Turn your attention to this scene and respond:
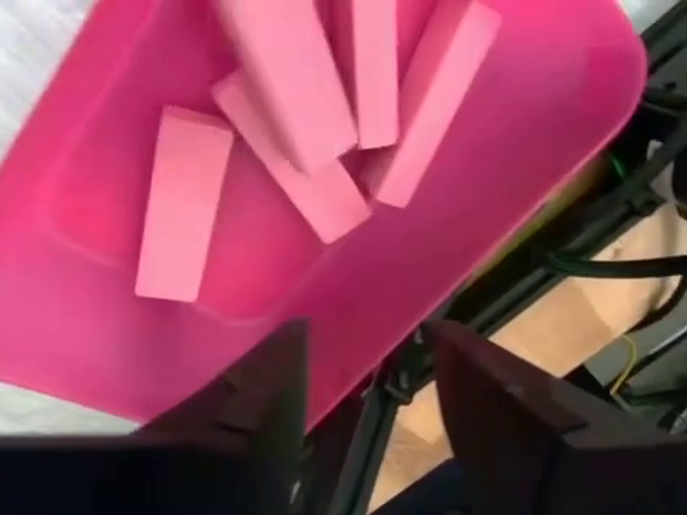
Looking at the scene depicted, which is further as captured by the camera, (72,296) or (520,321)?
(520,321)

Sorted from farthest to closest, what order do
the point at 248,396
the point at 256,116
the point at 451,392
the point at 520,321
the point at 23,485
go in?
the point at 520,321
the point at 256,116
the point at 451,392
the point at 248,396
the point at 23,485

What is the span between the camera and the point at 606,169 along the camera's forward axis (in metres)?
0.22

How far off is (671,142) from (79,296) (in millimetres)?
239

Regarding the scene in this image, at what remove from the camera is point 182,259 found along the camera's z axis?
18.4cm

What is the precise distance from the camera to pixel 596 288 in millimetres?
286

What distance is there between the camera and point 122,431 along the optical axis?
254 millimetres

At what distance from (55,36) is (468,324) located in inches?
8.41

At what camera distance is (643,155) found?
205 millimetres

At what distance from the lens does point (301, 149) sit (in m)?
0.15

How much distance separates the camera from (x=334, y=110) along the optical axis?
0.15m

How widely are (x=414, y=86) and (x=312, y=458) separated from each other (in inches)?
5.68

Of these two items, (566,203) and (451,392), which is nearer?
(451,392)

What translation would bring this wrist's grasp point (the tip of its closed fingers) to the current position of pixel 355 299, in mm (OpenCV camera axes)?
(-3, -1, 80)

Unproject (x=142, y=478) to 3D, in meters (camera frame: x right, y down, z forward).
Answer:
(-0.015, 0.017, 0.035)

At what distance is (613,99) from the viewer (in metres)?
0.14

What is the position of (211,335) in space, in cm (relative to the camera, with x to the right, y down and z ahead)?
(-6.1, 3.6, 21.4)

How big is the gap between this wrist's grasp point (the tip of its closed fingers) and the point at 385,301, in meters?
0.07

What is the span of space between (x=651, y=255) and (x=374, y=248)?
18.2 centimetres

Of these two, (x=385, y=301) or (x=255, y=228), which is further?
(x=255, y=228)

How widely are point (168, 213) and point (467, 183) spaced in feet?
0.37

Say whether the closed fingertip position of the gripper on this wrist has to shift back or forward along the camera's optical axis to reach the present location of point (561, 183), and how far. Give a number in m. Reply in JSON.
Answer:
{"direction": "forward", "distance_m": 0.035}

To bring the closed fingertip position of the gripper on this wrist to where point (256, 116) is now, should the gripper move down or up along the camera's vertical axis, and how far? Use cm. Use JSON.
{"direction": "up", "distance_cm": 6.7}

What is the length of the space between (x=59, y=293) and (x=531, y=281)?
0.21 m

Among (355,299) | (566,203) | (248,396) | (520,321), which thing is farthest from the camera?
(520,321)

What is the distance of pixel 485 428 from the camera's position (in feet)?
0.27

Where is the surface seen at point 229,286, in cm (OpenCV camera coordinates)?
(-5.3, 1.3, 21.4)
